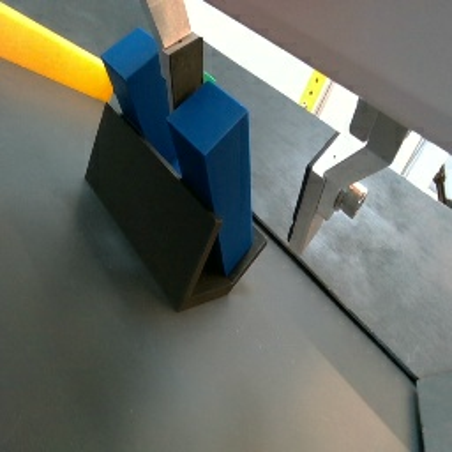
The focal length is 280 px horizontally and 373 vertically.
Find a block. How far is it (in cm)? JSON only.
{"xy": [210, 129], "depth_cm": 13.3}
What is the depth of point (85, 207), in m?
0.187
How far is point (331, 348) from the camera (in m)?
0.240
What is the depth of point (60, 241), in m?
0.151
